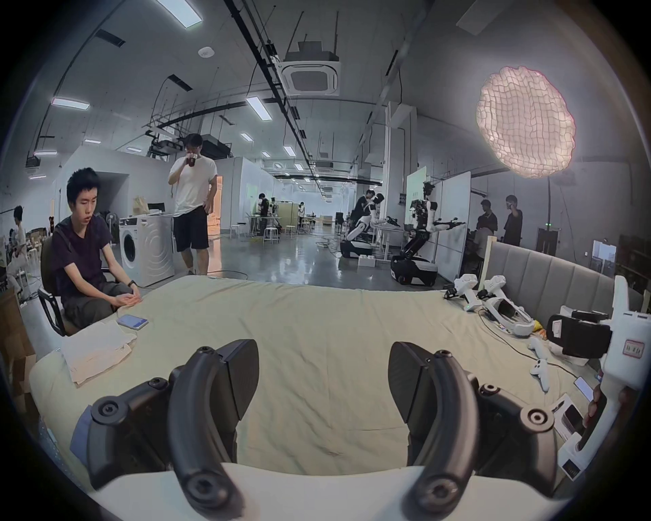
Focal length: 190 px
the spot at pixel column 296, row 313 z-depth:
72 centimetres
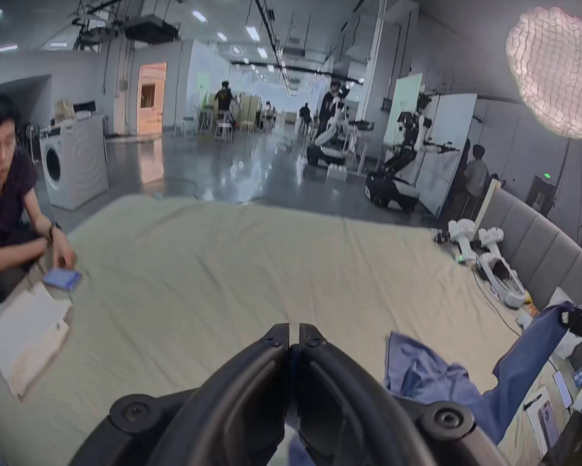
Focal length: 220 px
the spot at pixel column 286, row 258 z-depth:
65 centimetres
